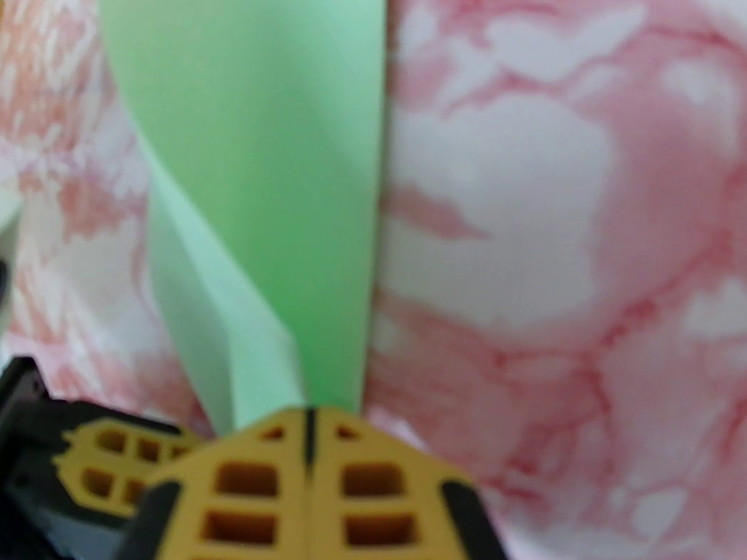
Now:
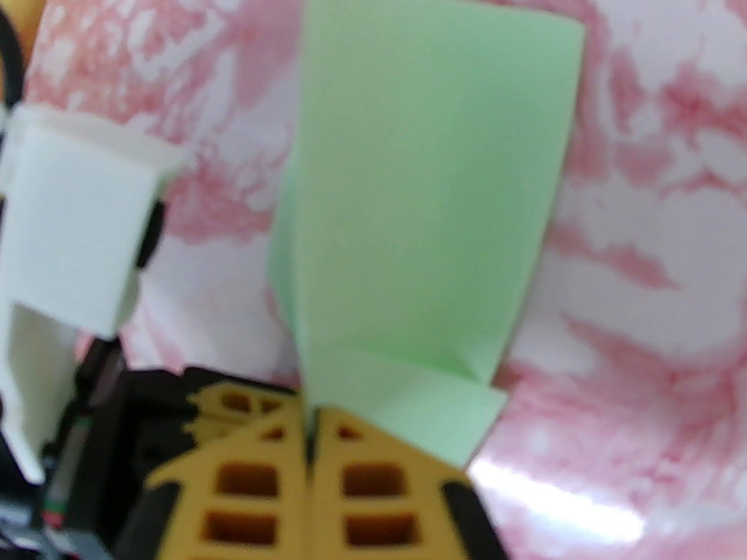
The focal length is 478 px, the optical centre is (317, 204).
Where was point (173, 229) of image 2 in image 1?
[75, 226]
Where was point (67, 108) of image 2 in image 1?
[13, 129]
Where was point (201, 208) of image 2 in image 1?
[90, 204]
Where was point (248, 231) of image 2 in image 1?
[117, 219]
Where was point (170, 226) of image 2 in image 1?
[76, 224]
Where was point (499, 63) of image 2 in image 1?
[255, 9]
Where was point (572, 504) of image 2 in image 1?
hidden
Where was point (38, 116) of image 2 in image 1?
moved
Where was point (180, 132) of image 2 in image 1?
[74, 136]
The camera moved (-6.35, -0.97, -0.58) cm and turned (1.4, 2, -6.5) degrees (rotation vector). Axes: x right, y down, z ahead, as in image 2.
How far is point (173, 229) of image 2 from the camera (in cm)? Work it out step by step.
In image 1: (75, 226)
Lens distortion: too large to triangulate
Depth: about 22.6 cm
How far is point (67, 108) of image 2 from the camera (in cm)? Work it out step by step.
In image 1: (13, 129)
Lens distortion: too large to triangulate
Depth: about 34.5 cm
